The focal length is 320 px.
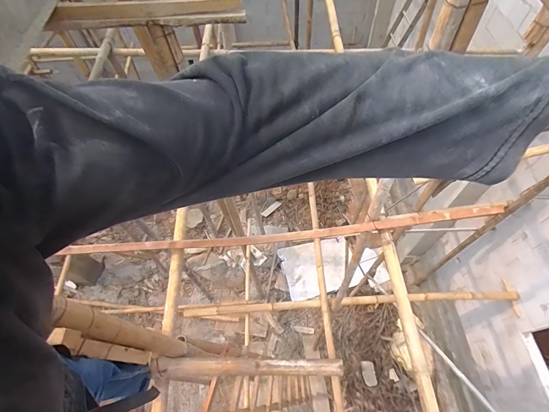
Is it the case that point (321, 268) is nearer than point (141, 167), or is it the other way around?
point (141, 167)

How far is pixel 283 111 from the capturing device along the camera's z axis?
0.699ft

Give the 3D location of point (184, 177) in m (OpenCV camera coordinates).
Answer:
(-0.058, -0.018, 0.208)

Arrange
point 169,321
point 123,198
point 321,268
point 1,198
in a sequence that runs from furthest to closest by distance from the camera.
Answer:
point 321,268, point 169,321, point 123,198, point 1,198

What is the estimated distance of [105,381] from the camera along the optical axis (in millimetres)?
775

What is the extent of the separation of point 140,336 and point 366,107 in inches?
39.30

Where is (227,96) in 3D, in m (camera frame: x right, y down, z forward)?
(-0.030, -0.070, 0.206)

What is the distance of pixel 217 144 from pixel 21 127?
0.100 metres

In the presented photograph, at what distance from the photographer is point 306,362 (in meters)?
1.262

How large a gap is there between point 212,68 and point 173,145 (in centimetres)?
6.3

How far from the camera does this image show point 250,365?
124.9cm

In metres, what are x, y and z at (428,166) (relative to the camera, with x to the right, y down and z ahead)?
(0.118, -0.030, 0.245)

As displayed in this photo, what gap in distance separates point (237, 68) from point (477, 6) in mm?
757

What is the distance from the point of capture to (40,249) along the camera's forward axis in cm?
23.0

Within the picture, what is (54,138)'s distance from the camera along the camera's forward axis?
17.0 cm

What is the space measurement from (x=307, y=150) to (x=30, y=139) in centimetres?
15.9

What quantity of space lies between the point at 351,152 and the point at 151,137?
13.0cm

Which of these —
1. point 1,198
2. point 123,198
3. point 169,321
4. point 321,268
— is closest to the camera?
point 1,198

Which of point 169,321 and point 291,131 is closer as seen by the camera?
point 291,131

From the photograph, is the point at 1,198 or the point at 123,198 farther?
the point at 123,198

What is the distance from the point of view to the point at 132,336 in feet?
3.033

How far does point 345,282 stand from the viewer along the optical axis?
2286 millimetres

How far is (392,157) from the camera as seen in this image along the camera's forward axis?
23.5cm
